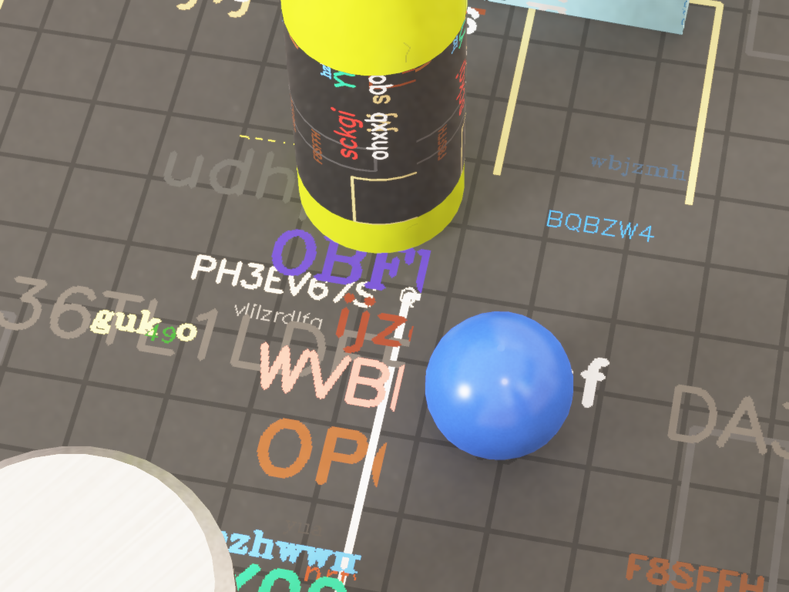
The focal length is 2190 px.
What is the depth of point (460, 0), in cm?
56.1
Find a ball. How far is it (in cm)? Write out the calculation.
Position in the image: (499, 385)
Edges: (499, 311), (499, 459)
Span in the image = 459 - 311 = 148 px
Physical span ≈ 3.9 cm
Depth = focal length × physical span / span in the image = 2190 × 3.9 / 148 = 57.7 cm
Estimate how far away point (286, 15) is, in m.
0.57
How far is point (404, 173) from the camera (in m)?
0.60
